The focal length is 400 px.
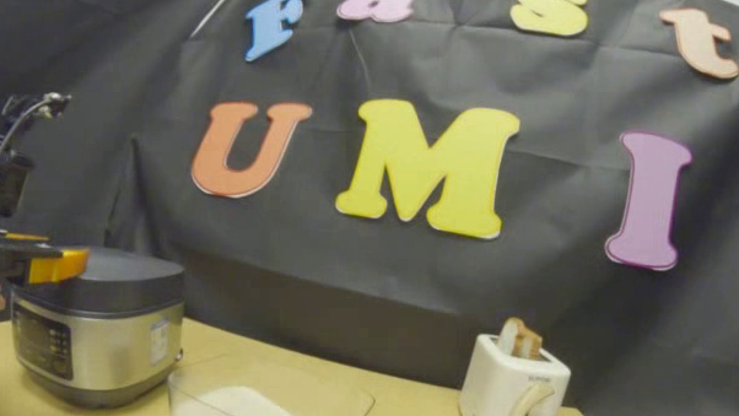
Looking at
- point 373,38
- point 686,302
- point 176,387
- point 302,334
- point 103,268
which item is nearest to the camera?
point 176,387

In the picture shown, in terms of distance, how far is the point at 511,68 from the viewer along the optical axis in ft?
2.78

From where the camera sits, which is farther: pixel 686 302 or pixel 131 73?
pixel 131 73

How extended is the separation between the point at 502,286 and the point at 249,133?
75.5 centimetres

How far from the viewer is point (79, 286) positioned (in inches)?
14.39

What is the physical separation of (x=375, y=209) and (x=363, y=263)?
0.427ft

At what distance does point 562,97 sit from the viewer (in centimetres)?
78.6

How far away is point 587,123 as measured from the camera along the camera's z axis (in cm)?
74.9

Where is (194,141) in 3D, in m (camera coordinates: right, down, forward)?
(-0.480, -0.237, 1.046)

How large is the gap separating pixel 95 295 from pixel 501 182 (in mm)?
716

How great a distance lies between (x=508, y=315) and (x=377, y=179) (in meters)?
0.42

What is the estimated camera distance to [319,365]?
0.78m

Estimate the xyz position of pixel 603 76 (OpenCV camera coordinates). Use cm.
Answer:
(49.7, -37.8, 76.6)

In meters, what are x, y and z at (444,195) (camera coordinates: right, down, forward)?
(0.150, -0.032, 0.806)

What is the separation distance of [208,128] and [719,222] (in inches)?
49.37

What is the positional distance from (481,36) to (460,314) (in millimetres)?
753

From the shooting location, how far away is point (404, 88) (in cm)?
91.8

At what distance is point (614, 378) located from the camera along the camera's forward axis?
0.64m

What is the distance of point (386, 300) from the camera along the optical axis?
2.583 ft

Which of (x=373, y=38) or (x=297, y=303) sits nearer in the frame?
(x=297, y=303)

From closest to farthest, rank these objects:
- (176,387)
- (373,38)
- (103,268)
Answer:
(176,387), (103,268), (373,38)

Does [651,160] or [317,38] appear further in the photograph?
[317,38]

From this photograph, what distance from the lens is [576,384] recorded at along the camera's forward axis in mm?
667
